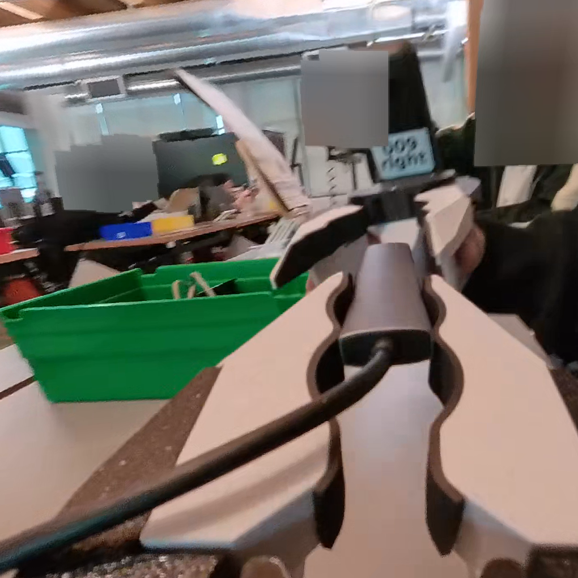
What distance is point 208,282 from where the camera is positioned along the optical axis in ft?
2.147

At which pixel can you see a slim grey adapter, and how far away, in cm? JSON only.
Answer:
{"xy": [385, 313], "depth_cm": 10.6}

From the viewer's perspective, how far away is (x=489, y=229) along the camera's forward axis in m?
0.306

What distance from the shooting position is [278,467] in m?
0.074

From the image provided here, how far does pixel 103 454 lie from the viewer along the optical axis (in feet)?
1.280

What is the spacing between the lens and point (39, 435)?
45.1 cm

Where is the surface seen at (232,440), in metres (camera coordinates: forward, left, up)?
(0.074, 0.008, -0.024)

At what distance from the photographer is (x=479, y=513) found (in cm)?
6.0

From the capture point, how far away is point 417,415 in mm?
346

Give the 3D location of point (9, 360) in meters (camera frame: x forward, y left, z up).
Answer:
(0.725, 0.367, -0.106)

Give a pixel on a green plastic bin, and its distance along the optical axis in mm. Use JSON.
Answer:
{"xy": [137, 331], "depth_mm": 454}

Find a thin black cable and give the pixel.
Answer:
(209,468)

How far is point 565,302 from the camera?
11.00 inches
